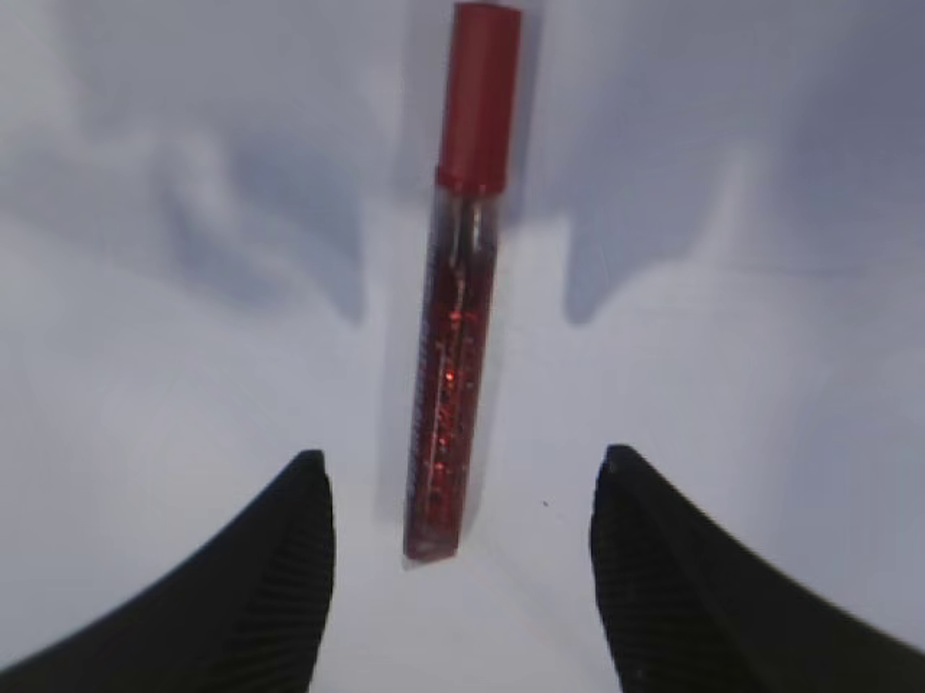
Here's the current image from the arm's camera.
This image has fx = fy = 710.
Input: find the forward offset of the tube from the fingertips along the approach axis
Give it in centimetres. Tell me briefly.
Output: Roughly 3.5 cm ahead of the tips.
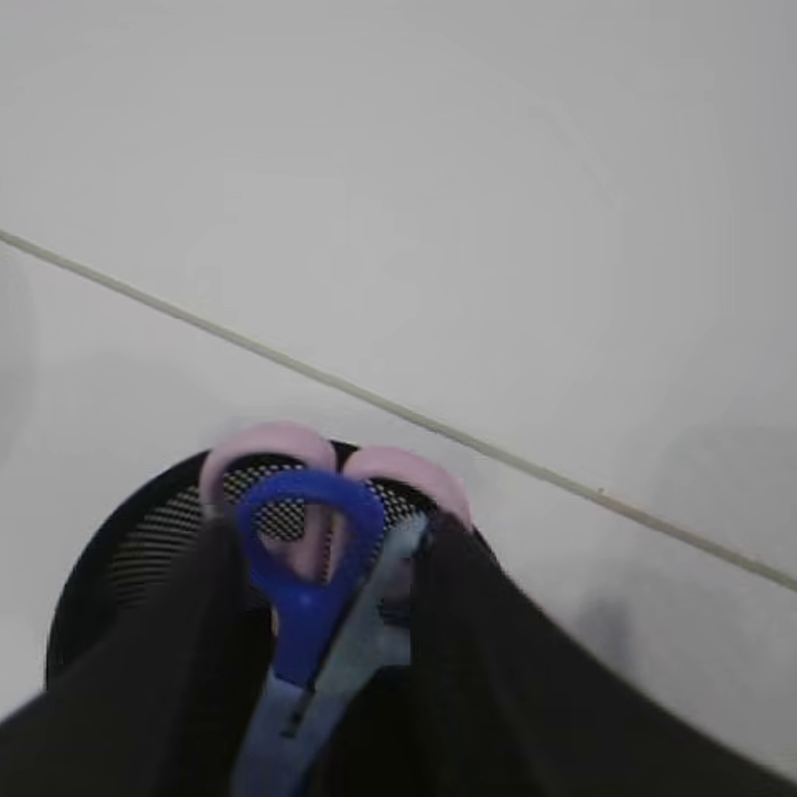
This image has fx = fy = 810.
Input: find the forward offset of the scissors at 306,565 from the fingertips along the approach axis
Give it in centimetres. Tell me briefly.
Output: Roughly 2.2 cm ahead of the tips.
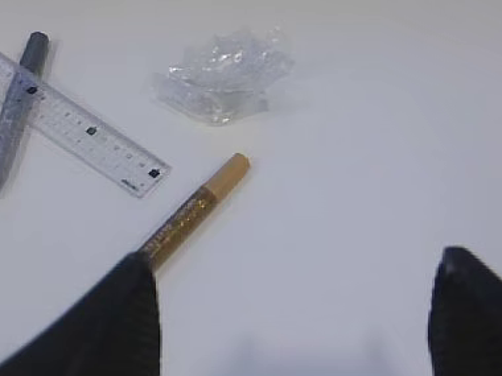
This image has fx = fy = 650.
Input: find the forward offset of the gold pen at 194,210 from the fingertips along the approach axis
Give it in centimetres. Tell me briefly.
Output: Roughly 22.0 cm ahead of the tips.
